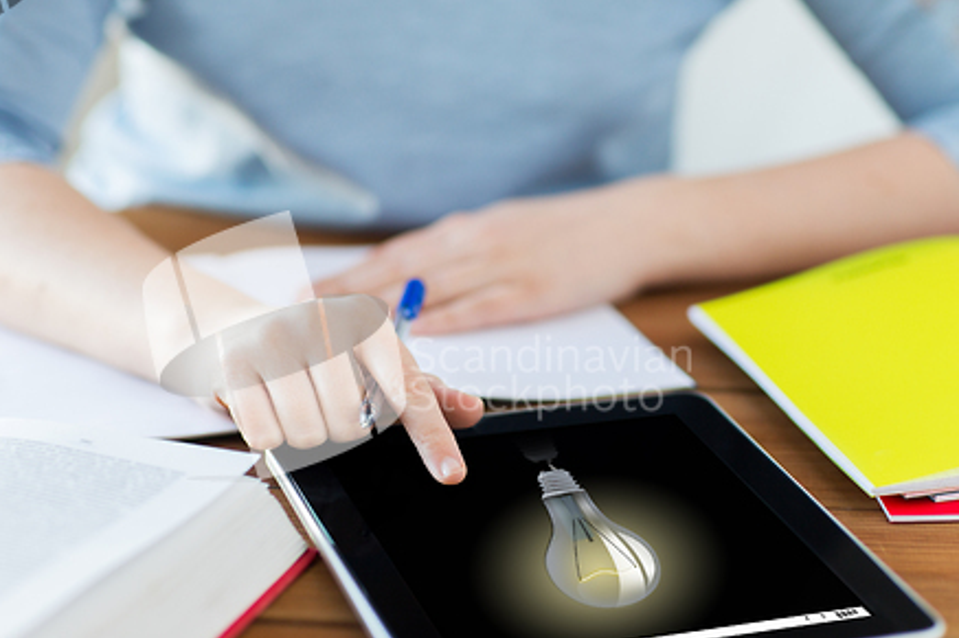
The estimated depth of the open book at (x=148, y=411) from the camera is 24 inches.
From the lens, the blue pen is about 27 inches away.
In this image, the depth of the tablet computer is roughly 20 inches.
